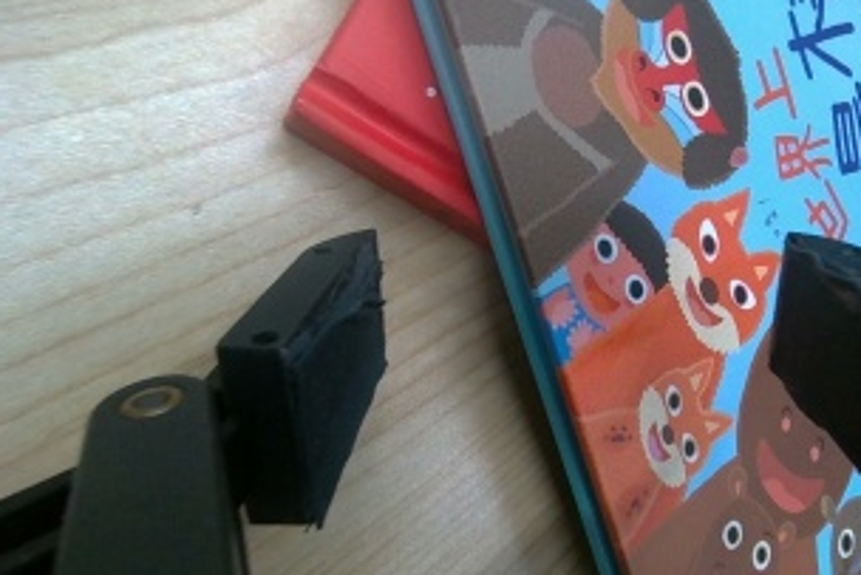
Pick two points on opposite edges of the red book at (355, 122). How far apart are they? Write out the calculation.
Physical span ≈ 2.3 cm
Opposite edges: (306, 139), (438, 94)
Span in pixels = √((438 − 306)² + (139 − 94)²) = 139 px
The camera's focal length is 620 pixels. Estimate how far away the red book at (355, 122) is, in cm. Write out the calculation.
Depth = focal length × physical span ÷ span in pixels = 620 × 2.3 ÷ 139 = 10.3 cm
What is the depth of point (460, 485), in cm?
11.2
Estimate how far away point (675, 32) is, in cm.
12.7
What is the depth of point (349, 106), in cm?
9.7
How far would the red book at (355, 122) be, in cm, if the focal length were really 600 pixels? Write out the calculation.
Depth = focal length × physical span ÷ span in pixels = 600 × 2.3 ÷ 139 = 9.9 cm
